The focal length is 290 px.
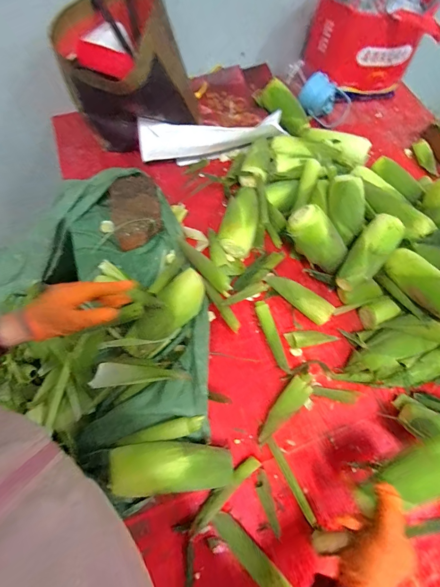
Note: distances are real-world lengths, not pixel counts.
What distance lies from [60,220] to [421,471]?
87.3cm

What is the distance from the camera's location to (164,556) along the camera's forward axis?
44.1cm

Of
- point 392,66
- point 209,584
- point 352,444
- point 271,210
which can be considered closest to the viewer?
point 209,584

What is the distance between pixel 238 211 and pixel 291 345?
1.043 ft

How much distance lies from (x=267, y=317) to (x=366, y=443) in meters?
0.289

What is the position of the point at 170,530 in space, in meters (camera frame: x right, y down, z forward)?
(-0.078, 0.373, 0.456)

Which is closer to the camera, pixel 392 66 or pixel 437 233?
pixel 437 233

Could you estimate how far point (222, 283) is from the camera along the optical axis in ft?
2.038

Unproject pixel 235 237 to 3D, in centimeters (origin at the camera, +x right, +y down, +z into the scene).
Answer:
(3.4, -12.4, 63.9)

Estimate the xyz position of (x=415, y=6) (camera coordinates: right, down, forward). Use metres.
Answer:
(0.524, -0.768, 0.776)

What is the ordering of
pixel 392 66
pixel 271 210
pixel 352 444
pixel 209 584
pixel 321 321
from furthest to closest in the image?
pixel 392 66 → pixel 271 210 → pixel 321 321 → pixel 352 444 → pixel 209 584

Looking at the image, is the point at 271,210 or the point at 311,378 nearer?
the point at 311,378

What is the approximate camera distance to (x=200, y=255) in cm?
65.4

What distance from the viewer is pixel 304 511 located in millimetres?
468

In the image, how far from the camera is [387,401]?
1.835 feet

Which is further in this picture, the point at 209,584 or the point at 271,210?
the point at 271,210

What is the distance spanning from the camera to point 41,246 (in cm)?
80.5

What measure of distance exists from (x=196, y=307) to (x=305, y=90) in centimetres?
72.3

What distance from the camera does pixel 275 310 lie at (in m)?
0.643

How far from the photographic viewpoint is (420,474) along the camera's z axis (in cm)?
39.2

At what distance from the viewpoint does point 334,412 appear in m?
0.550

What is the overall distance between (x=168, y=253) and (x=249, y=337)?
0.858 feet

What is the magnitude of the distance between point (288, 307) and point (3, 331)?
50.7cm
